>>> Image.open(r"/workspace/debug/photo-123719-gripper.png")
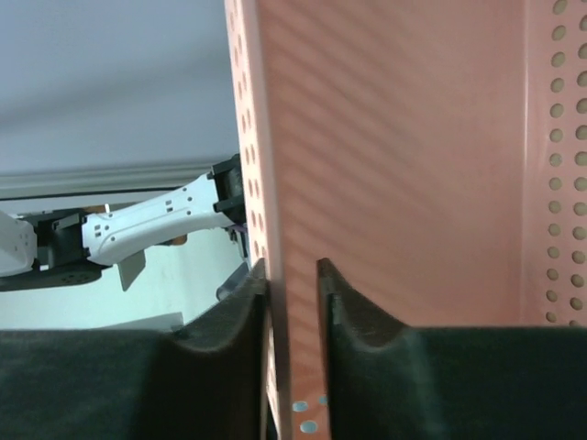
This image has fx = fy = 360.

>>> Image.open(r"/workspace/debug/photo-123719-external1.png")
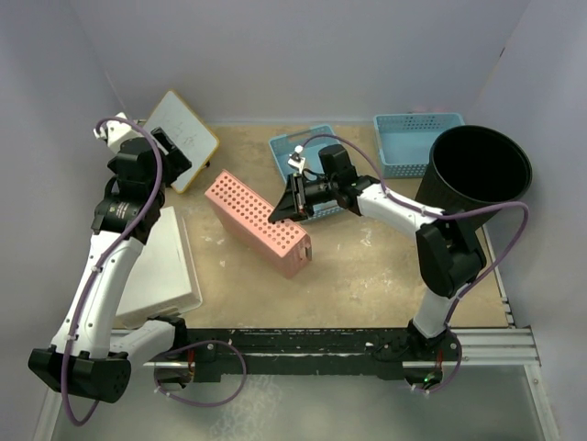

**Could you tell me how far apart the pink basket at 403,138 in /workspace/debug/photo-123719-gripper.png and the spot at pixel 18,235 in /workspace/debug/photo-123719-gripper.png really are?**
471 mm

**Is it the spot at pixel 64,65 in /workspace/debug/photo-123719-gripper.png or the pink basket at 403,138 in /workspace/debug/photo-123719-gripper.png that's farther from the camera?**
the spot at pixel 64,65 in /workspace/debug/photo-123719-gripper.png

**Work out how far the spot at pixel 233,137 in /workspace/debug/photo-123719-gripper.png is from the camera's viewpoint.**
795 mm

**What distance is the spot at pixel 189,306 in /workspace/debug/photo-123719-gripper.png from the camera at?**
3084 mm

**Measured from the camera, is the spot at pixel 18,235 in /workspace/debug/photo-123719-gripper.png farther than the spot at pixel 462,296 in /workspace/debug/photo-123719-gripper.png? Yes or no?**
yes

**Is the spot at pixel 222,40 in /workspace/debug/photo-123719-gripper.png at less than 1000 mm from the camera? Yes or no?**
yes

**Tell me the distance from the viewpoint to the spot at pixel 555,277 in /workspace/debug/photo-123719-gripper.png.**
223 mm

